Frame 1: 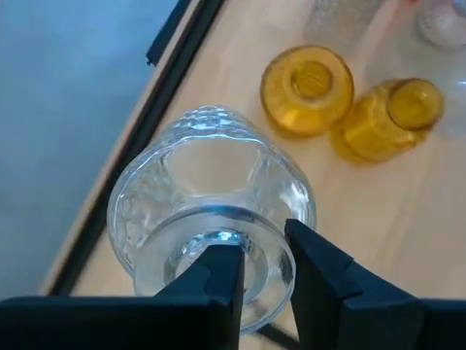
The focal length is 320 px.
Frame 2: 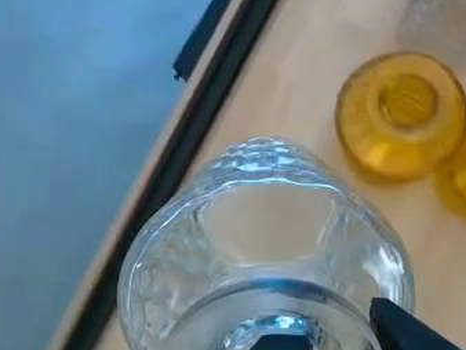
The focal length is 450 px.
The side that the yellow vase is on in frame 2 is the right.
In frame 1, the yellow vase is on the right.
